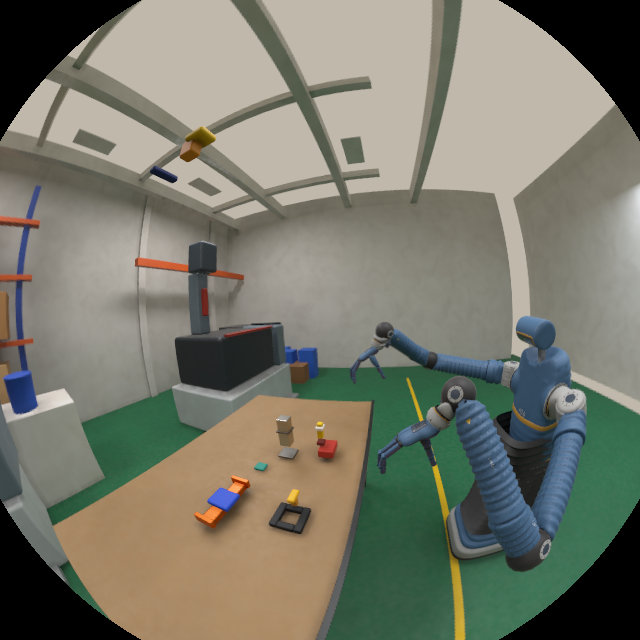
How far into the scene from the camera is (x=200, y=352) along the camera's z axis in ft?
7.70

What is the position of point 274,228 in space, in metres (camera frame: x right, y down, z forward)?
(-1.199, -2.412, 5.400)

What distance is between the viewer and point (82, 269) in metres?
1.94

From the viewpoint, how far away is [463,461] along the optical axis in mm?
1431

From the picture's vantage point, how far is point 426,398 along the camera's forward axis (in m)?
2.96

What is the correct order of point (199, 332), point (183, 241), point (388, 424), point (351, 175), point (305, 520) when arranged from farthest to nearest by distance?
point (183, 241) → point (351, 175) → point (199, 332) → point (388, 424) → point (305, 520)

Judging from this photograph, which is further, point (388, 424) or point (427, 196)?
point (427, 196)

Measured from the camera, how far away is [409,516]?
1010 millimetres

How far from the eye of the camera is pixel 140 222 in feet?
9.78

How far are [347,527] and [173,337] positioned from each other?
4739mm

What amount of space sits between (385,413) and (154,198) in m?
5.77

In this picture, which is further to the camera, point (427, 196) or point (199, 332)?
point (427, 196)

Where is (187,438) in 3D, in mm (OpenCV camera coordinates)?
(-1608, 1438, 2075)

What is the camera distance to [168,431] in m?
2.15

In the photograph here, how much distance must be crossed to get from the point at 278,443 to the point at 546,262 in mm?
6070

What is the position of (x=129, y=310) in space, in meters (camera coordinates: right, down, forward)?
(-3.413, -0.170, 2.921)

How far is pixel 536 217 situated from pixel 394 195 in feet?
12.18

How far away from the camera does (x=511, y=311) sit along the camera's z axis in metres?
3.96

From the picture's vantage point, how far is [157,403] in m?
2.95

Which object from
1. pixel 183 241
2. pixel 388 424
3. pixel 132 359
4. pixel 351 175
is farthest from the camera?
pixel 183 241

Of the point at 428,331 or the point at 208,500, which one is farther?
the point at 428,331

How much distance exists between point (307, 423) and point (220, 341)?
152.2cm

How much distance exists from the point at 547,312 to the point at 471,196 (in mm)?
3374
